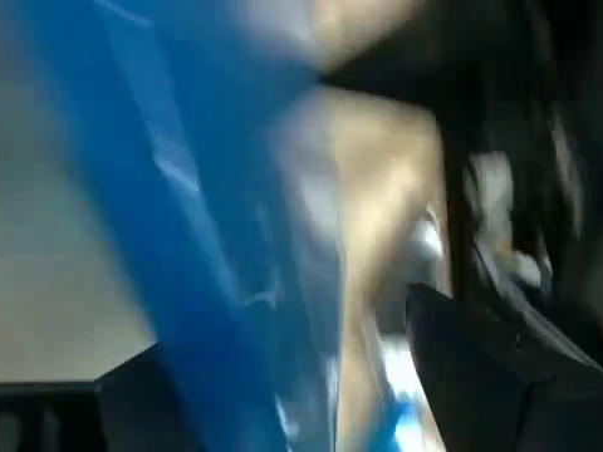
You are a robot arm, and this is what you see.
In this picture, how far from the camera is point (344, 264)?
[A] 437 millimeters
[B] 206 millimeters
B
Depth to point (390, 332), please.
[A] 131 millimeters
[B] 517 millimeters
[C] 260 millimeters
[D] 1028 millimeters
C
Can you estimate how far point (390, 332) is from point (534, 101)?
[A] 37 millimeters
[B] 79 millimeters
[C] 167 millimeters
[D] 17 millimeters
C
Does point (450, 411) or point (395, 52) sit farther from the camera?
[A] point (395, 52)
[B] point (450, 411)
A
